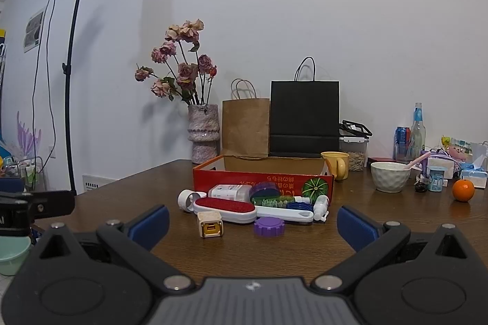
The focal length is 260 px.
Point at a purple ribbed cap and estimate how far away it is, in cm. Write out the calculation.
Position in the image: (269, 226)
Opposite edges: (253, 226), (284, 226)
Apparent size = 284 - 253 = 31 px
Physical size: about 5.3 cm
Depth = focal length * physical size / apparent size = 260 * 5.3 / 31 = 44.5 cm
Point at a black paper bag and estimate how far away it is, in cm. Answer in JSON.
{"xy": [304, 118], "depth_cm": 91.1}
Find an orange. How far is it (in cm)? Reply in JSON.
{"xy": [462, 190], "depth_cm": 48.5}
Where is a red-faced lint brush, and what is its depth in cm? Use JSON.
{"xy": [227, 209], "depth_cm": 46.9}
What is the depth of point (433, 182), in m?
0.60
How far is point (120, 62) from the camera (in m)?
1.21
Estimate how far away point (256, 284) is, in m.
0.06
